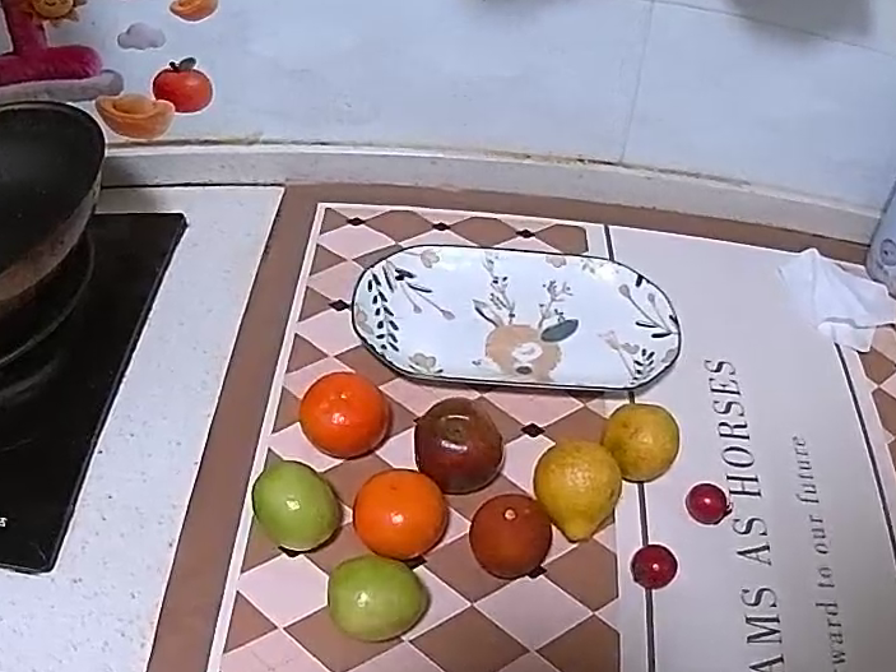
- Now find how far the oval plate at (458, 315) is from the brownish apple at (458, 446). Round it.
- That's roughly 7 inches.
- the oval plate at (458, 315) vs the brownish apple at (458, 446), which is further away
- The oval plate is the farther one.
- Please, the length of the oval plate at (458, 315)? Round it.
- I'd say 11 inches.
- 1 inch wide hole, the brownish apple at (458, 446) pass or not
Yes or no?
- No.
